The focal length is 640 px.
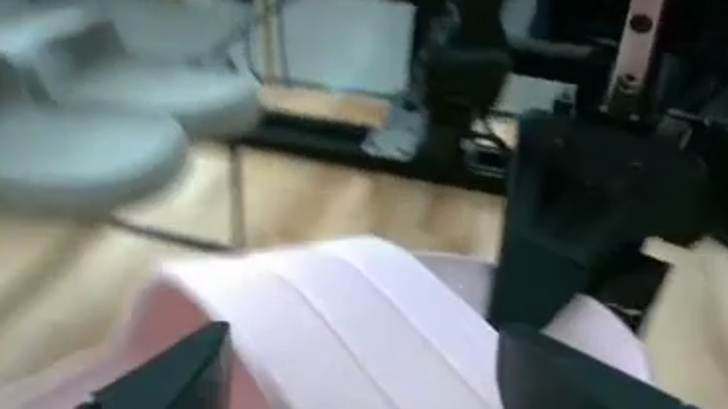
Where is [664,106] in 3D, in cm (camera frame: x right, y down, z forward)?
(9.5, -3.1, 21.1)

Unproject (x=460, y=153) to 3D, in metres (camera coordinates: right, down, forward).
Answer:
(0.103, -0.054, 0.702)

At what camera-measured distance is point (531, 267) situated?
205mm

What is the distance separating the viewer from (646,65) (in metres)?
0.20

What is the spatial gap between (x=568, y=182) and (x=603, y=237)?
0.02 meters

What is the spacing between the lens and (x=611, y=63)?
21.0cm

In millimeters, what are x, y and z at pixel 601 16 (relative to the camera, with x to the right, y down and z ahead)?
(72, -57, 202)

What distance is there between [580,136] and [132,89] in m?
0.36

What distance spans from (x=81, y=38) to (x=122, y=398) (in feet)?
1.61

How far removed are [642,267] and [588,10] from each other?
89 mm

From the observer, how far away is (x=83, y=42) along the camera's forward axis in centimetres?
49.7

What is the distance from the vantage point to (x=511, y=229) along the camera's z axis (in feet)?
0.69

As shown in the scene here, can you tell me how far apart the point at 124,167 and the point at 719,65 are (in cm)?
28.3

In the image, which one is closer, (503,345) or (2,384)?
(503,345)

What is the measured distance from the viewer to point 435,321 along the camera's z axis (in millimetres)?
161

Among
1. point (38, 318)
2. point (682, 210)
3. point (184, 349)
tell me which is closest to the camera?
point (184, 349)

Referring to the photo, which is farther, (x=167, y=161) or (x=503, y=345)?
(x=167, y=161)

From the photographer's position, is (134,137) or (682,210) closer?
(682,210)

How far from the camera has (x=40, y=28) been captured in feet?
1.54

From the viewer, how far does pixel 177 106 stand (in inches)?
17.18

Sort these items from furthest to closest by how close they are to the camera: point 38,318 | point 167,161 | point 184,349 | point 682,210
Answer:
1. point 38,318
2. point 167,161
3. point 682,210
4. point 184,349

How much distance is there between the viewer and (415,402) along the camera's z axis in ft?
0.46

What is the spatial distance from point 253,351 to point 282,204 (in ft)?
1.81
